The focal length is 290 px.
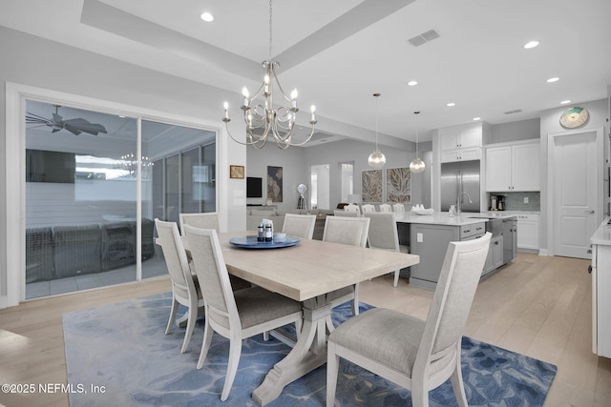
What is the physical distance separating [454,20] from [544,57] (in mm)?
1602

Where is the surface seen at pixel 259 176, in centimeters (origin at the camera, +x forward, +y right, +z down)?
(893, -141, -81)

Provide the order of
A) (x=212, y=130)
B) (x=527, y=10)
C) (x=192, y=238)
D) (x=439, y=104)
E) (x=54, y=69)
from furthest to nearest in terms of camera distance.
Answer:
1. (x=439, y=104)
2. (x=212, y=130)
3. (x=54, y=69)
4. (x=527, y=10)
5. (x=192, y=238)

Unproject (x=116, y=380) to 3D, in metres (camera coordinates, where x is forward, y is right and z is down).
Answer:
(1.73, -1.11, 1.04)

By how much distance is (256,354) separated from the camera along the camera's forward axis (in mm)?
2010

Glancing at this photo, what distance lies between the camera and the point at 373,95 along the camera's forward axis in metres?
4.71

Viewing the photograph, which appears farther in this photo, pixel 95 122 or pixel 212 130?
pixel 212 130

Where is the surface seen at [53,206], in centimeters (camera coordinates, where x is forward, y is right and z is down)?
(315, -270, 3)

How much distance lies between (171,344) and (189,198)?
2.46 meters

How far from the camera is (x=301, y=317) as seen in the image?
5.89 feet

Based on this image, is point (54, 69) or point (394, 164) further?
point (394, 164)

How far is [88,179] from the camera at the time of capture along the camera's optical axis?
3357 mm

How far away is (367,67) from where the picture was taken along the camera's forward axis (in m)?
3.65

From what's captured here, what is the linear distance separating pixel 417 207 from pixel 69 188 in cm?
466

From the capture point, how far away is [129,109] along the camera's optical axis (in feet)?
11.6

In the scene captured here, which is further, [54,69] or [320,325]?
[54,69]

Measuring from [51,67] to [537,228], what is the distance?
7758mm

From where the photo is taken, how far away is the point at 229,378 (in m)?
1.55

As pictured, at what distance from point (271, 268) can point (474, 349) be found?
1.63m

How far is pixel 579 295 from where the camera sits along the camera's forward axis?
127 inches

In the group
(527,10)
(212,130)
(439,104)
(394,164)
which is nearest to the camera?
(527,10)

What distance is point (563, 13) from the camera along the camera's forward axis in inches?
104

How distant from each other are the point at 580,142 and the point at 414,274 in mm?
4305
